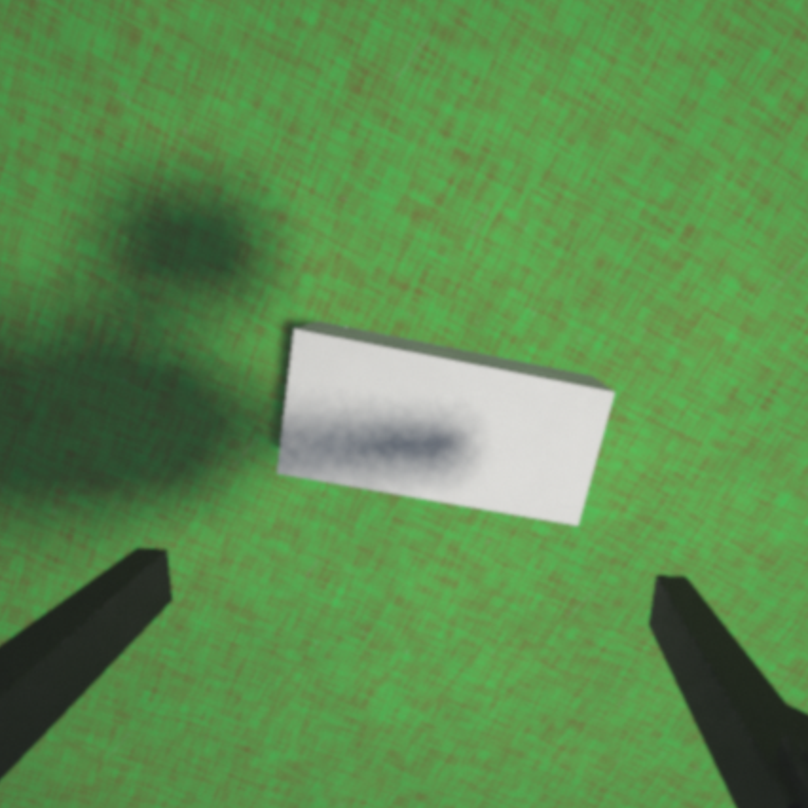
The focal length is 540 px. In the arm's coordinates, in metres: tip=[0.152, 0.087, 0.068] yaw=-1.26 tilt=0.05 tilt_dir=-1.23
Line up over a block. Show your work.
Block: at (440, 423)
Going straight down, the gripper lands at: (433, 430)
Offset right in the image ≈ 0.003 m
Offset up in the image ≈ 0.002 m
Image right, in the arm's axes = (cos(yaw), sin(yaw)) = (cos(-1.26), sin(-1.26)) = (0.306, -0.952)
Image up, in the arm's axes = (-sin(yaw), cos(yaw)) = (0.952, 0.306)
Move = offset right × image right + offset up × image up = 0.003 × (0.306, -0.952) + 0.002 × (0.952, 0.306) = (0.003, -0.002) m
Target = tip + move = (0.152, 0.087) + (0.003, -0.002) = (0.155, 0.085) m
Distance to move = √(0.003² + (-0.002)²) = 0.004 m
Lined up before the move (within 0.02 m)? 0.004 < 0.02, so yes
